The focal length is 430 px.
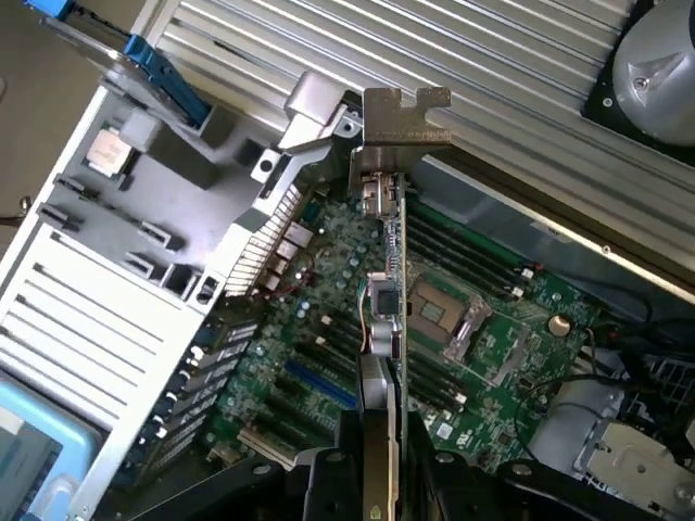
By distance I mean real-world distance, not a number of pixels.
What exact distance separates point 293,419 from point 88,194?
0.320 meters

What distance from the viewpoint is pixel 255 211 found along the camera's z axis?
0.995 ft

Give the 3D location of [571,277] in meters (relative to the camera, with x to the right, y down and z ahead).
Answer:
(0.206, 0.011, 0.389)

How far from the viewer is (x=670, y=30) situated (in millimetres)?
391

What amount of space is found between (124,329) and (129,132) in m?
0.235

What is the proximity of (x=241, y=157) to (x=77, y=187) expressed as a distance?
0.591 ft

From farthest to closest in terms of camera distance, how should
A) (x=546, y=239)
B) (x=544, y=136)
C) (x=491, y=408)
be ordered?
(x=544, y=136), (x=491, y=408), (x=546, y=239)

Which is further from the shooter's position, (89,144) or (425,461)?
(89,144)

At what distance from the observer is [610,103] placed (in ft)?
1.443

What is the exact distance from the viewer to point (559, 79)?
0.456 metres

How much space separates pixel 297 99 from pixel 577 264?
0.254m

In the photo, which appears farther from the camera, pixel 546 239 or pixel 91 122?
pixel 91 122

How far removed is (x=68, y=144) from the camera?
48.2cm

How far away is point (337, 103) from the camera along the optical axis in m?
0.290

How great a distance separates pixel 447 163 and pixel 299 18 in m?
0.311

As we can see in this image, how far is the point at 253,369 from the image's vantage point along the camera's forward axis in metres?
0.433

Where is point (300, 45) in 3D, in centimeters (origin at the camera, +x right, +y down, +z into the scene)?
(-5.2, -24.7, 47.5)

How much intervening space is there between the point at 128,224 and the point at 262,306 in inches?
6.46

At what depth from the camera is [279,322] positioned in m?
0.435

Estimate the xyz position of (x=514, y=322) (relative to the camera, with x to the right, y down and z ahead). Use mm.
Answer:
(164, 56, 417)

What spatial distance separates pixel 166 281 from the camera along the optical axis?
0.422 meters

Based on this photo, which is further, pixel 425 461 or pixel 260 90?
pixel 260 90

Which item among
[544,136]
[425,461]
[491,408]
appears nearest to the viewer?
[425,461]
